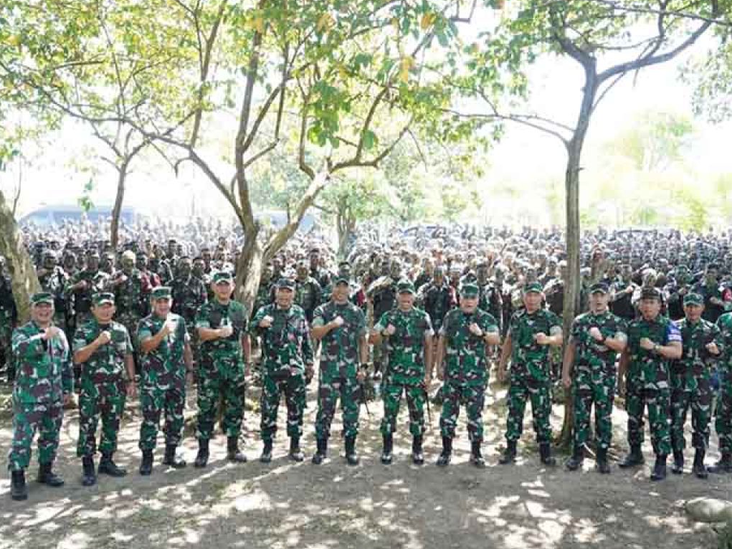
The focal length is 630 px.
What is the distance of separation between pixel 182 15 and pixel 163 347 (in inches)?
229

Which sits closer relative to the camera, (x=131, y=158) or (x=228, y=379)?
(x=228, y=379)

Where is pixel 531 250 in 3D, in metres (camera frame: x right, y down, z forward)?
(4.47, -0.65, 16.75)

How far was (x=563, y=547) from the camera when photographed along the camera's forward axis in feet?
15.4

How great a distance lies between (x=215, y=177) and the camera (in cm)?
807

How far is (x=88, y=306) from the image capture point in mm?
9686

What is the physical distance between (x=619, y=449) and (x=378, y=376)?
3.89 m

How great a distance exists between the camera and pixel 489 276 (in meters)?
10.6

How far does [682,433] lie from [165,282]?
833 centimetres

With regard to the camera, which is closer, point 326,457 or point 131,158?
point 326,457

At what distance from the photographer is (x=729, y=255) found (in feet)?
49.6

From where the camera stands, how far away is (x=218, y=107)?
8.42 metres

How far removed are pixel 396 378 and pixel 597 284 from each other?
2.27 meters

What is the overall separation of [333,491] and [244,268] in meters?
3.41

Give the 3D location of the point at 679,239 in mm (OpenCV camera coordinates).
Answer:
(13406, -1489, 26306)

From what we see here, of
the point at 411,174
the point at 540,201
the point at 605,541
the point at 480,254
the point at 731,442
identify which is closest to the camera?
the point at 605,541

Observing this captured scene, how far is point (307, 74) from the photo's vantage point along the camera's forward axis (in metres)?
9.76

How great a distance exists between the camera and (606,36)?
7238mm

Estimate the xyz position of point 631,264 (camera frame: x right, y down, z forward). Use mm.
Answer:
(5230, -191, 12160)

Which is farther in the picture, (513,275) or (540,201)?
(540,201)

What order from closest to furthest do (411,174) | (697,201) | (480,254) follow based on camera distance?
(480,254)
(411,174)
(697,201)

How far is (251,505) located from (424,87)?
4.96m

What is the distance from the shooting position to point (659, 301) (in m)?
6.07
